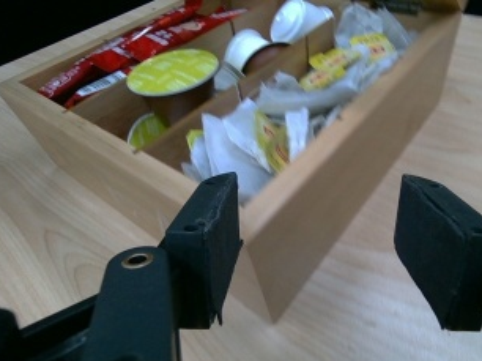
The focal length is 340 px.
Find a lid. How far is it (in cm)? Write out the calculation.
Location: (181, 68)
Endpoints: (126, 82), (217, 62)
Size in the image = √((217 - 126)² + (82 - 62)²) = 93 px
Real size ≈ 5.2 cm
Distance = focal length · real size / size in the image = 340 · 5.2 / 93 = 19.0 cm
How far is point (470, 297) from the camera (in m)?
0.073
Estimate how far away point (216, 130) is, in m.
0.159
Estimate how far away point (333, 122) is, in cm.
16.2
